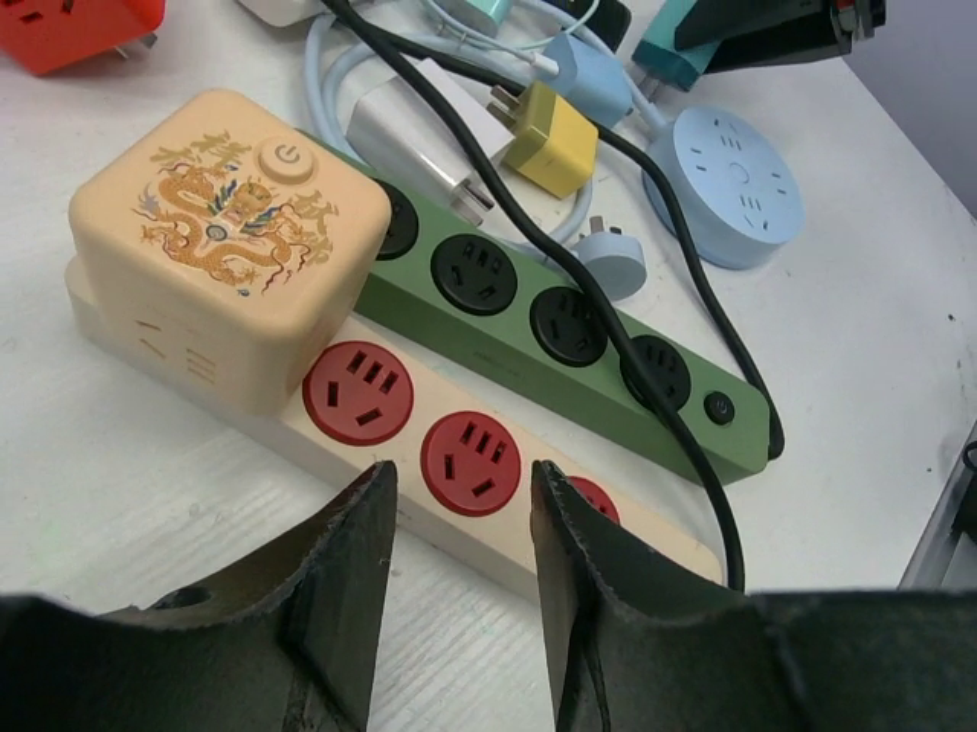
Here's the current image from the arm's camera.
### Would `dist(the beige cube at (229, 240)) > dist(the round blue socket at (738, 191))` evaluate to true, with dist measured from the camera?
no

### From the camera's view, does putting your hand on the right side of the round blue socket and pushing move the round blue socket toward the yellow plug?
yes

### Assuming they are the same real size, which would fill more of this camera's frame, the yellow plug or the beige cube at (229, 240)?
the beige cube

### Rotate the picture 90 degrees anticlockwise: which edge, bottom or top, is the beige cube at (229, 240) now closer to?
bottom

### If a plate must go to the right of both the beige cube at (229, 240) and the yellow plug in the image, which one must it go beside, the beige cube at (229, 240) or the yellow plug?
the yellow plug

